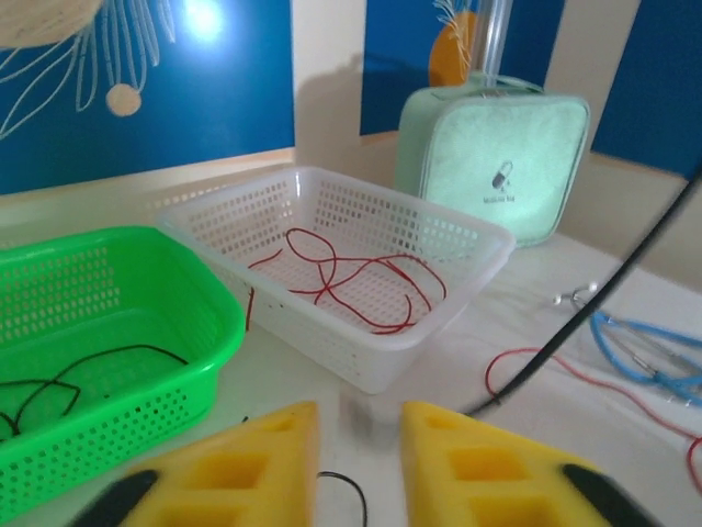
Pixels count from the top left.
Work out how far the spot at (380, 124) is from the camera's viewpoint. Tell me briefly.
I'd say 29.3 inches.
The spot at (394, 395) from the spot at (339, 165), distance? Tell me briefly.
Around 17.1 inches, point to point.
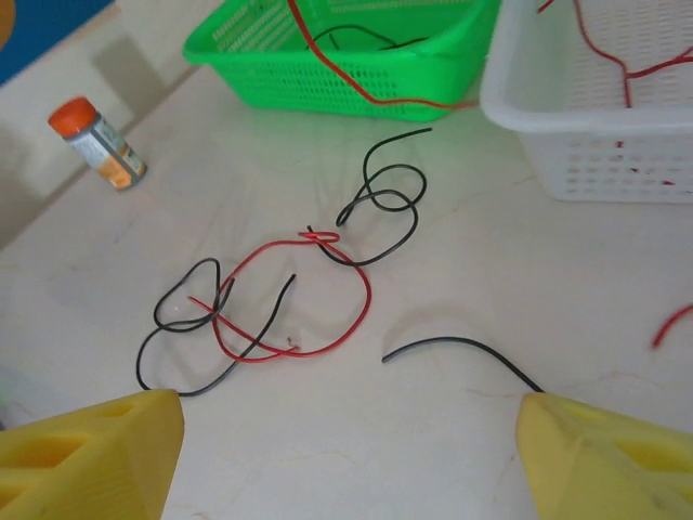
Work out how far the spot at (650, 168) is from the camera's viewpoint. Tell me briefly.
I'd say 9.7 inches.
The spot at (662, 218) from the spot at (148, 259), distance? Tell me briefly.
Around 17.8 inches, point to point.
